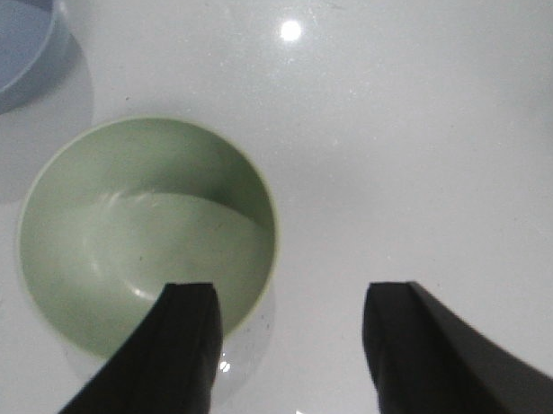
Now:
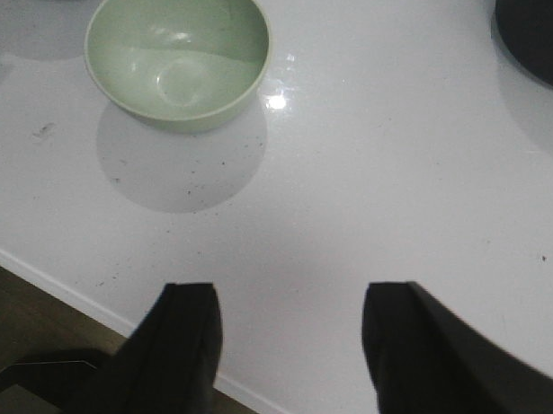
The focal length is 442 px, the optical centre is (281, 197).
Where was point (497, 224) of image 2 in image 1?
out of view
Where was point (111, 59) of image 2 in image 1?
[55, 248]
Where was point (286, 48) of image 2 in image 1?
[302, 177]
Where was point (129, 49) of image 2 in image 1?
[82, 217]
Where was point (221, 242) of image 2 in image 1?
out of view
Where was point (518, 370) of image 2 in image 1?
on the gripper
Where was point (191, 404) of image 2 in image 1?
on the gripper
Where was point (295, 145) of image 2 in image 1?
[315, 331]
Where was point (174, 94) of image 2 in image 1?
[152, 262]
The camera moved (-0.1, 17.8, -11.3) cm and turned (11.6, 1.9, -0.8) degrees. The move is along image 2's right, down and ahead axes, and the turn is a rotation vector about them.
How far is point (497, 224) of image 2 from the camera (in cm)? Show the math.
Match in image 1: out of view, so can't triangulate
Estimated depth ≈ 34.9 cm
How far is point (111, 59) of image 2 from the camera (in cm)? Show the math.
Match in image 1: (55, 248)
Lens distortion: small
Without the rotation = (55, 248) rotated by (-11.6, -1.9, 0.8) degrees = (24, 340)
Shift in y = 340 - 59 = 281 px
Pixels from centre = 340 - 197 = 143 px
Depth = (focal length * move down - pixels from centre * move ahead) / shift = (442 * 17.8 - 143 * (-11.3)) / 281 = (7867.6 - (-1615.9)) / 281 = 9483.5 / 281 = 33.7 cm
